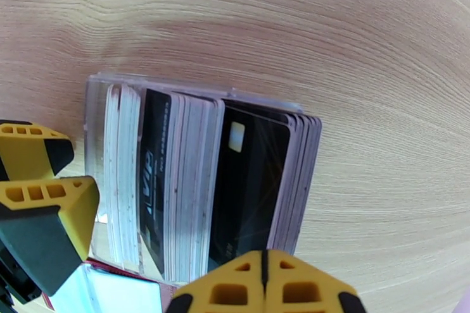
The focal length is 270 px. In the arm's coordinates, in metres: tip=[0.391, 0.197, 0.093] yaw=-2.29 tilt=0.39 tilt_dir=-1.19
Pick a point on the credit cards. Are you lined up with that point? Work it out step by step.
Credit cards: at (253, 196)
Where the gripper would land: (242, 188)
Offset right in the picture ≈ -0.003 m
Offset up in the picture ≈ 0.024 m (measured parallel to the ground, though from here the point appears below the landing spot)
Picture right, in the arm's axes = (cos(yaw), sin(yaw)) = (cos(-2.29), sin(-2.29)) = (-0.659, -0.752)
Picture up, in the arm's axes = (-sin(yaw), cos(yaw)) = (0.752, -0.659)
Move = offset right × picture right + offset up × picture up = -0.003 × (-0.659, -0.752) + 0.024 × (0.752, -0.659) = (0.020, -0.014) m
Goal = tip + move = (0.391, 0.197) + (0.020, -0.014) = (0.411, 0.183) m
Length of the move = √(0.020² + (-0.014)²) = 0.024 m
Lined up (within 0.02 m)? 0.024 ≥ 0.02, so no
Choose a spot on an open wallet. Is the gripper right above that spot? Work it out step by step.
Open wallet: at (113, 291)
Where the gripper would land: (242, 188)
Offset right in the picture ≈ -0.114 m
Offset up in the picture ≈ -0.093 m
Picture right, in the arm's axes = (cos(yaw), sin(yaw)) = (cos(-2.29), sin(-2.29)) = (-0.659, -0.752)
Picture up, in the arm's axes = (-sin(yaw), cos(yaw)) = (0.752, -0.659)
Move = offset right × picture right + offset up × picture up = -0.114 × (-0.659, -0.752) + (-0.093) × (0.752, -0.659) = (0.005, 0.147) m
Goal = tip + move = (0.391, 0.197) + (0.005, 0.147) = (0.396, 0.344) m
Length of the move = √(0.005² + 0.147²) = 0.147 m
Lined up (within 0.02 m)? 0.147 ≥ 0.02, so no
